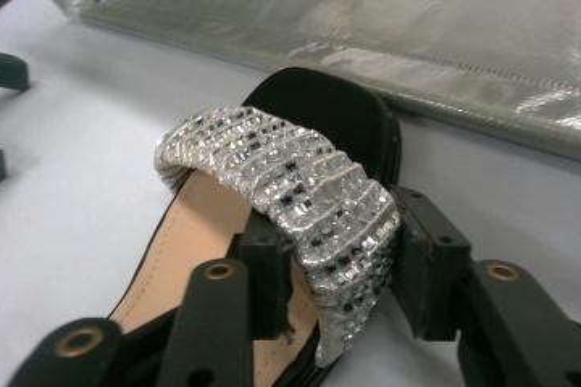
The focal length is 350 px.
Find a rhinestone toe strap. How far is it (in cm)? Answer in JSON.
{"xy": [268, 157], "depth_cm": 8.6}
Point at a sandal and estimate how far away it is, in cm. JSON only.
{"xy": [321, 102], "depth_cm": 13.1}
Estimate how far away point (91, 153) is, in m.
0.197
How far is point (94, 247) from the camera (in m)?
0.159
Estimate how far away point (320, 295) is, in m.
0.077
